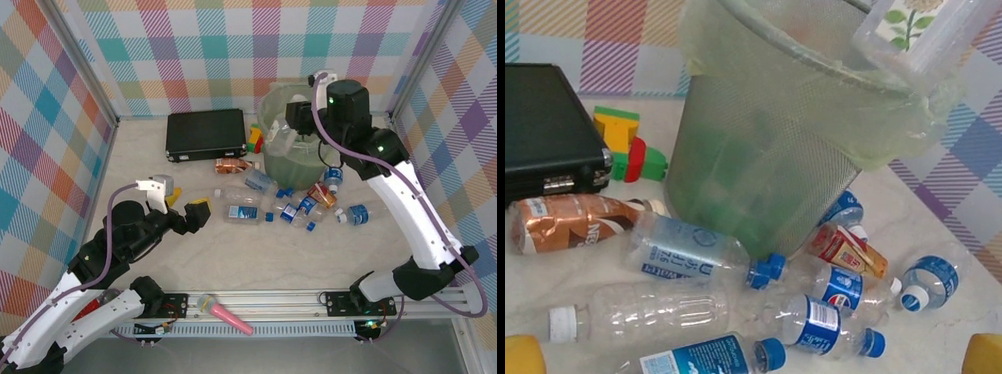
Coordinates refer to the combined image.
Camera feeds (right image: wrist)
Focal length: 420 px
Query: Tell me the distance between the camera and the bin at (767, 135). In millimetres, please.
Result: 395
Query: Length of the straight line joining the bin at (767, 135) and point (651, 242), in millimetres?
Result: 163
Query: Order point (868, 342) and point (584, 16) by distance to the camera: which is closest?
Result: point (868, 342)
